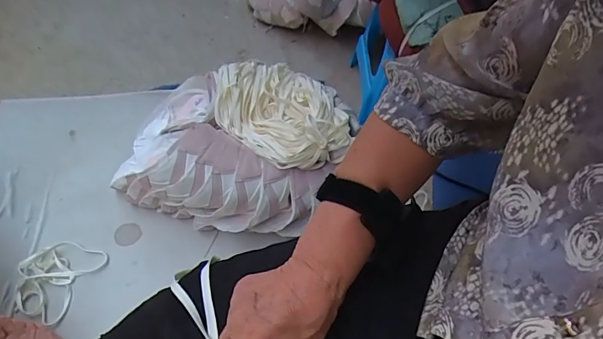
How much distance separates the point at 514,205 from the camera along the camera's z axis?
0.824 ft

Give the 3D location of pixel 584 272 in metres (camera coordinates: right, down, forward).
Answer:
(0.144, 0.052, 0.207)

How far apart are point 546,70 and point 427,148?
107mm

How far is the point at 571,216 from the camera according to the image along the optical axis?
0.730ft

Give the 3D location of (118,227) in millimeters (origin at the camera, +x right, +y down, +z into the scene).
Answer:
(-356, 113, 794)

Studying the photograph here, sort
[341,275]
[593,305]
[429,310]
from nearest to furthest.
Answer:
[593,305] → [341,275] → [429,310]

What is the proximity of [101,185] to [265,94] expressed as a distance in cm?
41.8

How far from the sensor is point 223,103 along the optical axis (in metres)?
0.792

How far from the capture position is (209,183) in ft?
2.270

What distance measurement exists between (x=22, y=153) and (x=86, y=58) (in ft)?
1.152

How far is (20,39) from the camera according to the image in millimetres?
1087

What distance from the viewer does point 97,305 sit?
0.719 metres

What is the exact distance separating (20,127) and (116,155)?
0.749 ft

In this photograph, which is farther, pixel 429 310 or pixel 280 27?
pixel 280 27

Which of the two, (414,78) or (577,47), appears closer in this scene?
(577,47)

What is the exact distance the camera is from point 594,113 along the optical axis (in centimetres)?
21.4

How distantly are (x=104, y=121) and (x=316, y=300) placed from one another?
0.827 meters

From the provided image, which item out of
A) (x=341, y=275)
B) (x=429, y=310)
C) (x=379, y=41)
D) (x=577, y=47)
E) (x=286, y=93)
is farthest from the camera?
(x=379, y=41)

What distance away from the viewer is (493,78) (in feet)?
0.955

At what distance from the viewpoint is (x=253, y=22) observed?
124.4 centimetres

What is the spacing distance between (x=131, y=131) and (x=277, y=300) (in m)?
0.772

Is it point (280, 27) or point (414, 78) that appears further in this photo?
point (280, 27)

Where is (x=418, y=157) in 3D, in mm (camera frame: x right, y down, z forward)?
(94, -10, 327)
